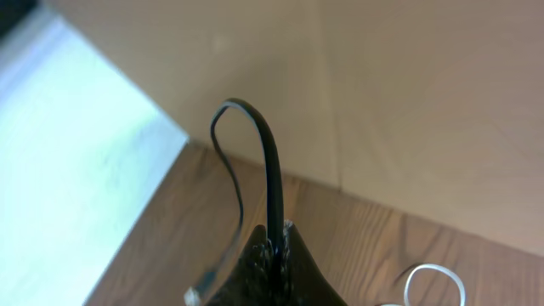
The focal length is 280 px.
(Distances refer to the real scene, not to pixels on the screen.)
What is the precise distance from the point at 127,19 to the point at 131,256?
495mm

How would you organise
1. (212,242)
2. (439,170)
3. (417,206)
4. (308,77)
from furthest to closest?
(212,242) → (417,206) → (439,170) → (308,77)

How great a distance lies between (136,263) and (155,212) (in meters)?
0.114

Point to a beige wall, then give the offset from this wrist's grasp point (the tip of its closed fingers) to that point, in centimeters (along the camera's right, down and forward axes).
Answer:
(408, 102), offset (13.8, -8.4, 17.8)

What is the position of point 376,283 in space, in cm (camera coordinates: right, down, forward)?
(18.2, 22.5, 46.6)

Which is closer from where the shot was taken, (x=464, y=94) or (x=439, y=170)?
(x=464, y=94)

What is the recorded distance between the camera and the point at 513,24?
0.573 ft

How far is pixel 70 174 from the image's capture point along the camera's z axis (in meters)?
0.492

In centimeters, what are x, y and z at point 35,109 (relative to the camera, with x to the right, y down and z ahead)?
(-36.3, -6.6, 42.4)

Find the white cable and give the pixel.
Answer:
(429, 266)

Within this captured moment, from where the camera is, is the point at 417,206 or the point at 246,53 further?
the point at 417,206

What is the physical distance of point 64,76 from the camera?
445 millimetres

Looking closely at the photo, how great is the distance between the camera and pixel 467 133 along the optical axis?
272mm

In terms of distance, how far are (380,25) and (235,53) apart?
0.171 m

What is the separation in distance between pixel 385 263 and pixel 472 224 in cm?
15.0

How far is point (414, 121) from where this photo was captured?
29.1 cm

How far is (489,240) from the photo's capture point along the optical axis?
0.453m

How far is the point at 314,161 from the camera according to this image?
49.2cm

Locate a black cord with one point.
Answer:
[272,179]

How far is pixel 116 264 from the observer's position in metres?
0.612
